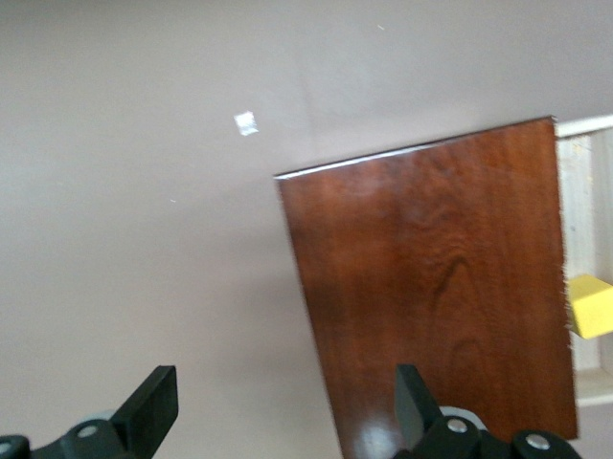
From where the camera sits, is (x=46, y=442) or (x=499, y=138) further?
(x=46, y=442)

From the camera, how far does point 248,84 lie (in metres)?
0.53

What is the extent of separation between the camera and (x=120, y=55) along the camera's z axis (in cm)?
53.5

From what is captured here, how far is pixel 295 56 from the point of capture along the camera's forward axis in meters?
0.52

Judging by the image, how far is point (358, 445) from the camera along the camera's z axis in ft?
1.35

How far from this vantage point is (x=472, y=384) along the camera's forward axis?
0.39 meters

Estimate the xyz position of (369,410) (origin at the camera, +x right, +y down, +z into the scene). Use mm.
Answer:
(65, 192, 401)

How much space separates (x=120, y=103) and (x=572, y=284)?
25.87 inches

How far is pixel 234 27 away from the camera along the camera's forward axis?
517 mm

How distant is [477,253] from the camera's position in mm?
355

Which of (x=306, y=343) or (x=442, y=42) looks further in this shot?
(x=306, y=343)

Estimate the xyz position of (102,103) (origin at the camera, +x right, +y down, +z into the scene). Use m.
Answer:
(-0.309, -0.195, 0.552)

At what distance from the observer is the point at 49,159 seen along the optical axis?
576 millimetres

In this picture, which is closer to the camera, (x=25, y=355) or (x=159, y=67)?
(x=159, y=67)

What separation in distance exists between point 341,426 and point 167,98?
19.65 inches

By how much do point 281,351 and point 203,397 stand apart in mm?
170

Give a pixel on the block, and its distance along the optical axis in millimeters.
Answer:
(592, 306), 406 millimeters

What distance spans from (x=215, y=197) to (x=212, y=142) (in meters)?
0.08
